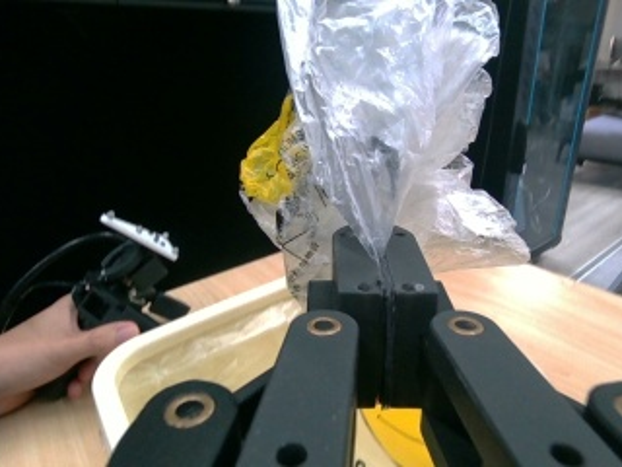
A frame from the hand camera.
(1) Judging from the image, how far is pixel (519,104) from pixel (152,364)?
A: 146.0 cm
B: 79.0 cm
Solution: A
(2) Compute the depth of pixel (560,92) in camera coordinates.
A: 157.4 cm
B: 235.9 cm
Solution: A
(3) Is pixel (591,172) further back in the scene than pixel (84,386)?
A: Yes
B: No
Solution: A
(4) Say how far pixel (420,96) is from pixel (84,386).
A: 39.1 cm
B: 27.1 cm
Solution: A
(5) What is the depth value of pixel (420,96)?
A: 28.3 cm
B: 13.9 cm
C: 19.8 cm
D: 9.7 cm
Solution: D
